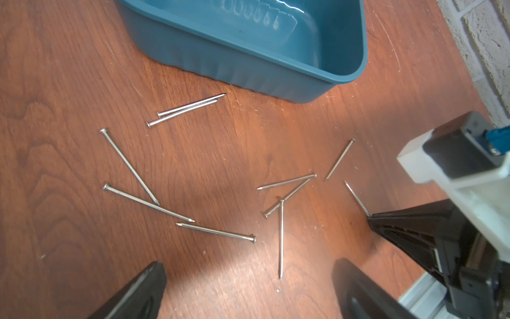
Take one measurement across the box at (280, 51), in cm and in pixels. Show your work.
Physical size ≈ 22.0 cm
Opposite edges: (142, 51), (367, 51)
Size in the image = 367 − 142 = 225 px
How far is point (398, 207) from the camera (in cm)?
25.3
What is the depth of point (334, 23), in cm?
23.2
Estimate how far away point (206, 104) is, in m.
0.188
